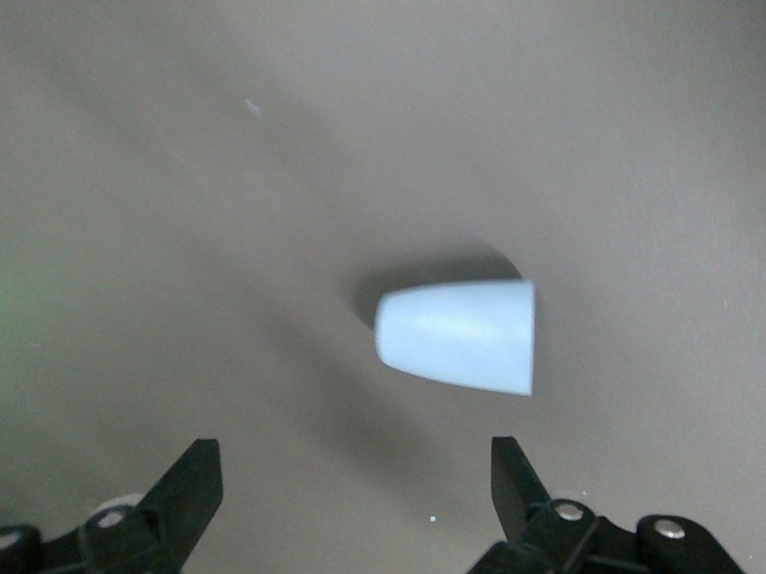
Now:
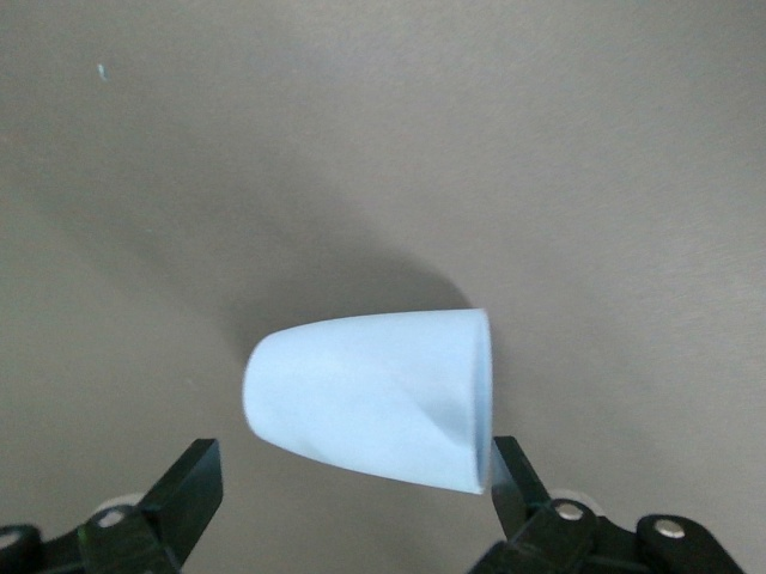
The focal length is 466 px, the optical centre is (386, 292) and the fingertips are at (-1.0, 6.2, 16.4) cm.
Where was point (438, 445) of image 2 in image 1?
[511, 370]
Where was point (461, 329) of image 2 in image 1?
[519, 294]
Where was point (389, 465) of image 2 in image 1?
[477, 382]
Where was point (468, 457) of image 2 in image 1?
[527, 376]
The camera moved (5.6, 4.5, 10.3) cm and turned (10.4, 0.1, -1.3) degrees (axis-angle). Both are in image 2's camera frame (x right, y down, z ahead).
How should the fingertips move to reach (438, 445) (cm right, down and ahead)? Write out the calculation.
In image 1: (511, 370)
Lens distortion: small
With the camera's turn undone = (511, 370) rotated by (-10.4, -0.1, 1.3) degrees = (513, 464)
Parallax in x = 513 - 438 = 75 px
Pixels from centre = 513 - 386 = 127 px
Depth = (focal length * move right - pixels from centre * move ahead) / parallax = (466 * 5.6 - 127 * 10.3) / 75 = (2609.6 - 1308.1) / 75 = 1301.5 / 75 = 17.4 cm
Right of the camera = (x - centre x) * depth / focal length = (438 - 386) * 17.4 / 466 = 1.9 cm
Down from the camera = (y - centre y) * depth / focal length = (445 - 292) * 17.4 / 466 = 5.7 cm
From the fingertips = (right, down, depth) - fingertips = (1.9, 5.7, 17.4) - (-1.0, 6.2, 16.4) = (2.9, -0.5, 1.0) cm
Between the fingers? maybe
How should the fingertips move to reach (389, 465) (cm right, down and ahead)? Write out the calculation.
In image 1: (477, 382)
Lens distortion: small
With the camera's turn undone = (477, 382) rotated by (-10.4, -0.1, 1.3) degrees = (478, 476)
Parallax in x = 478 - 389 = 89 px
Pixels from centre = 478 - 386 = 92 px
Depth = (focal length * move right - pixels from centre * move ahead) / parallax = (466 * 5.6 - 92 * 10.3) / 89 = (2609.6 - 947.6) / 89 = 1662 / 89 = 18.7 cm
Right of the camera = (x - centre x) * depth / focal length = (389 - 386) * 18.7 / 466 = 0.1 cm
Down from the camera = (y - centre y) * depth / focal length = (465 - 292) * 18.7 / 466 = 6.9 cm
From the fingertips = (right, down, depth) - fingertips = (0.1, 6.9, 18.7) - (-1.0, 6.2, 16.4) = (1.1, 0.7, 2.3) cm
Between the fingers? no
